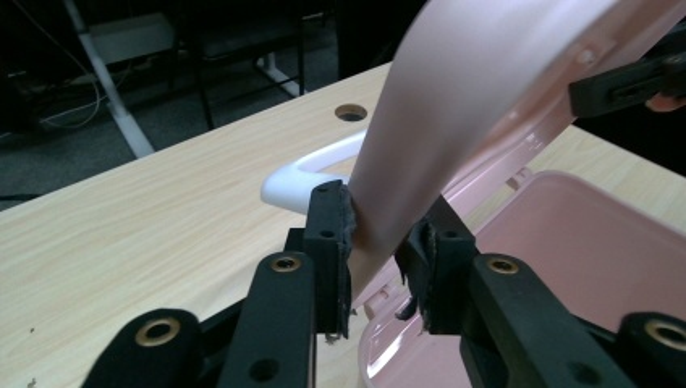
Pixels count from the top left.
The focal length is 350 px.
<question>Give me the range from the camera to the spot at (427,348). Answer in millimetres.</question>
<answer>292</answer>
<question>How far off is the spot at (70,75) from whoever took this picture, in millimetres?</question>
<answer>1654</answer>
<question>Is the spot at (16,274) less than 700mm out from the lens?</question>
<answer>Yes.</answer>
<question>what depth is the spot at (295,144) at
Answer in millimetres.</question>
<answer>480</answer>
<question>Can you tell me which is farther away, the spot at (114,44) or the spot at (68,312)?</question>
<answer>spot at (114,44)</answer>
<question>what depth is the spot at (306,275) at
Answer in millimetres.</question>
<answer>68</answer>
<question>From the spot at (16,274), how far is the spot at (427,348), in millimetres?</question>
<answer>383</answer>
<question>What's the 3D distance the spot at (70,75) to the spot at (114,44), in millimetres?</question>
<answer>491</answer>
